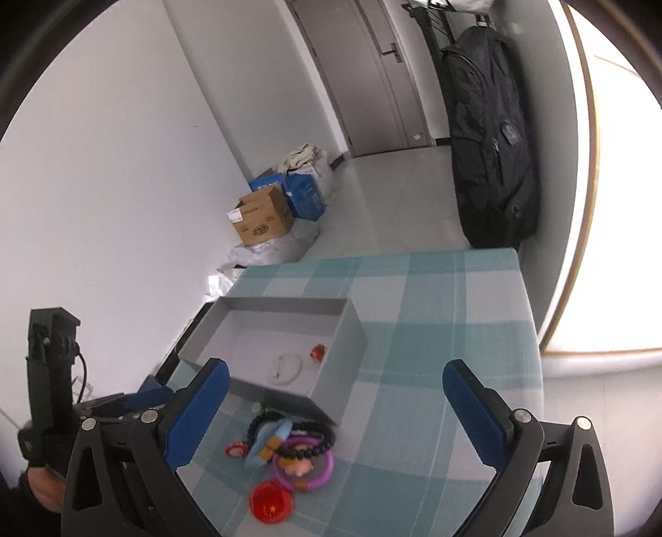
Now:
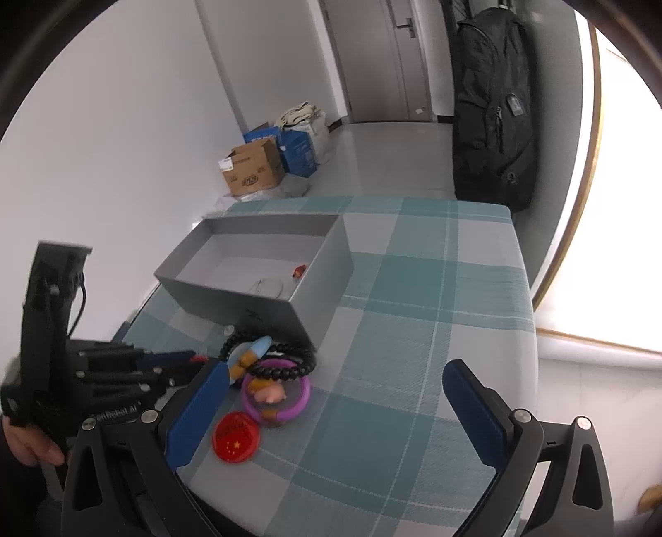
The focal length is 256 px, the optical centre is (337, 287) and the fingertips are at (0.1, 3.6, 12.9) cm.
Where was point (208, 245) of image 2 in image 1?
[227, 321]
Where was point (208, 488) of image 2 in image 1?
out of view
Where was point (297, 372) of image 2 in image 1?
[319, 450]
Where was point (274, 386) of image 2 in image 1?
[301, 462]
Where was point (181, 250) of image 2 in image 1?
[200, 333]
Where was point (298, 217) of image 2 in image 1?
[310, 302]
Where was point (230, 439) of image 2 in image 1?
[266, 504]
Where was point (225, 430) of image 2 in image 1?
[261, 496]
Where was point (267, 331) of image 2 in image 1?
[290, 409]
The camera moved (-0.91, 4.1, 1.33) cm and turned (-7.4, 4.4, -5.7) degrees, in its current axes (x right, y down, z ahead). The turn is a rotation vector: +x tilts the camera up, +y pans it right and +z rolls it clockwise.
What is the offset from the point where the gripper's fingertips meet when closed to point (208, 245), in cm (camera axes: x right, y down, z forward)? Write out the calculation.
Match in image 1: (227, 321)
Lens distortion: too large to triangulate
Estimated depth ≈ 28.5 cm
Right of the camera ≈ -16.0 cm
Down from the camera ≈ -5.2 cm
From the fingertips = (right, down, depth) − fingertips = (-16.0, -5.2, 28.5) − (0.1, 3.6, 12.9) = (-16.1, -8.8, 15.6) cm
Between the fingers? no
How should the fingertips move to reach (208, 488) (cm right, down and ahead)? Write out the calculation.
Match in image 1: out of view, so can't triangulate
Estimated depth ≈ 12.7 cm
Right of the camera ≈ -9.7 cm
Down from the camera ≈ 15.1 cm
From the fingertips = (right, down, depth) − fingertips = (-9.7, 15.1, 12.7) − (0.1, 3.6, 12.9) = (-9.8, 11.5, -0.2) cm
Between the fingers? no
